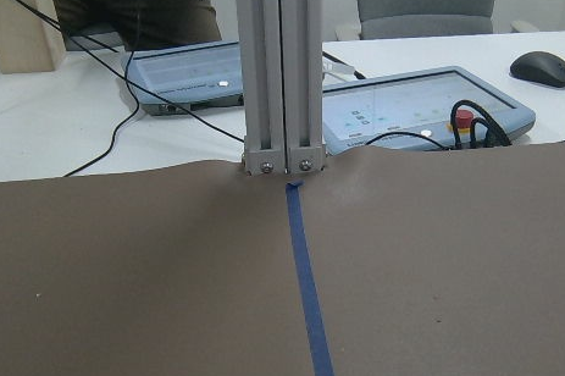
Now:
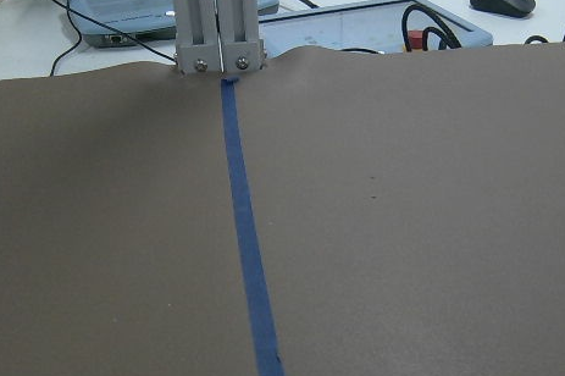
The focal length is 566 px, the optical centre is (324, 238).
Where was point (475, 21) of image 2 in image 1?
[515, 94]
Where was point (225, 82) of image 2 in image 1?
[290, 186]
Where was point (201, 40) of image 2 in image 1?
[269, 145]
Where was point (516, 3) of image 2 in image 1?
[556, 73]
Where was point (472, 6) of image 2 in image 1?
[512, 74]
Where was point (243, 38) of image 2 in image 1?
[307, 142]
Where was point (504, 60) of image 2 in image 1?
[550, 160]
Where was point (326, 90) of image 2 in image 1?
[384, 194]
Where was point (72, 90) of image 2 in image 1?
[147, 189]
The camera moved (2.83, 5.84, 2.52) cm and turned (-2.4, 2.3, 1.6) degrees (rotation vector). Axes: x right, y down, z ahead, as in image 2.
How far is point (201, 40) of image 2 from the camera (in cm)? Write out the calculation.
Match in image 1: (269, 145)
Lens distortion: small
Corrected for the turn = (269, 145) rotated by (2.4, -2.3, -1.6) degrees = (242, 122)
Parallax in y = 122 - 40 = 82 px
Pixels from centre = 122 - 238 = -116 px
Depth = (focal length * move down - pixels from centre * move ahead) / parallax = (566 * 5.84 - (-116) * 2.52) / 82 = (3305.44 - (-292.32)) / 82 = 3597.76 / 82 = 43.9 cm
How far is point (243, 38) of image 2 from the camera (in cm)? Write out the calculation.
Match in image 1: (307, 142)
Lens distortion: small
Corrected for the turn = (307, 142) rotated by (2.4, -2.3, -1.6) degrees = (281, 118)
Parallax in y = 118 - 38 = 80 px
Pixels from centre = 118 - 238 = -120 px
Depth = (focal length * move down - pixels from centre * move ahead) / parallax = (566 * 5.84 - (-120) * 2.52) / 80 = (3305.44 - (-302.4)) / 80 = 3607.84 / 80 = 45.1 cm
